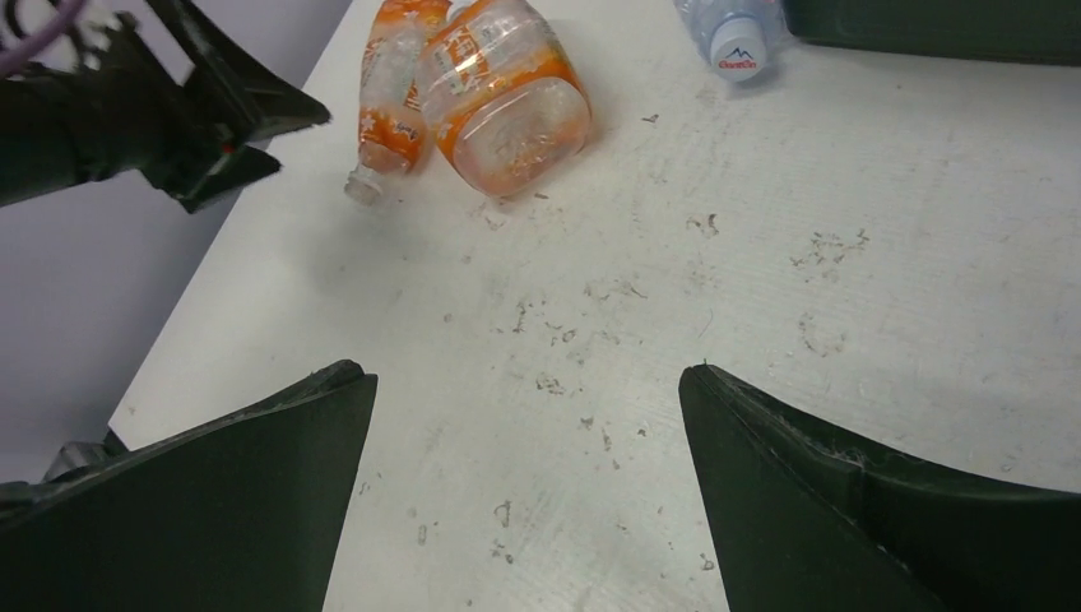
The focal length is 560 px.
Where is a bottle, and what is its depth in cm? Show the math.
Pixel: (505, 102)
Opposite edges: (429, 126), (566, 57)
Size in pixels = √((566 - 429)² + (126 - 57)²) = 153 px
True size ≈ 10.3 cm
Distance from the camera = focal length · true size / size in pixels = 560 · 10.3 / 153 = 37.7 cm
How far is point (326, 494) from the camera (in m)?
0.119
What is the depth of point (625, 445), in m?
0.302
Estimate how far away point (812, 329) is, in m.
0.278
